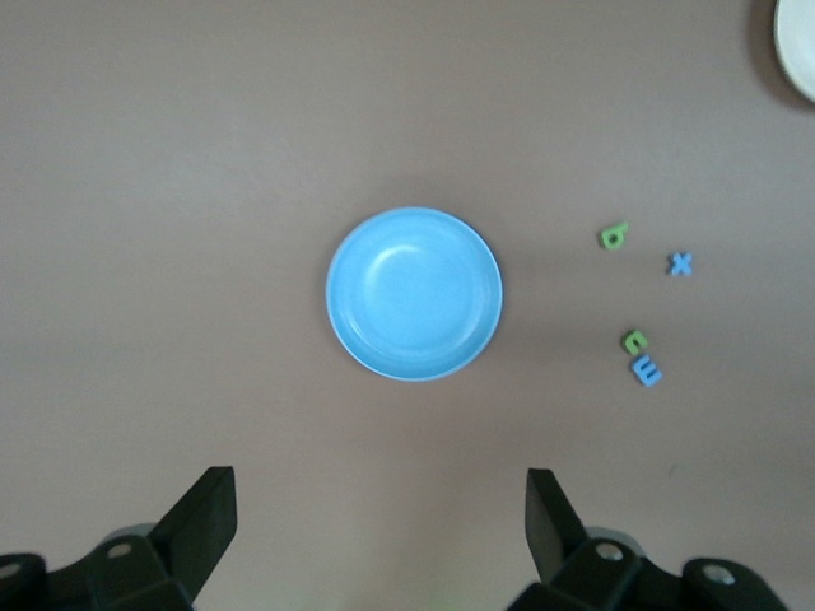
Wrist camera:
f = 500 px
Does the blue plate fit in 10 inches of space side to side?
(A) No (B) Yes

B

Work out how far the blue plate is from the camera's viewpoint.
(A) 23 inches (B) 61 inches (C) 37 inches (D) 14 inches

A

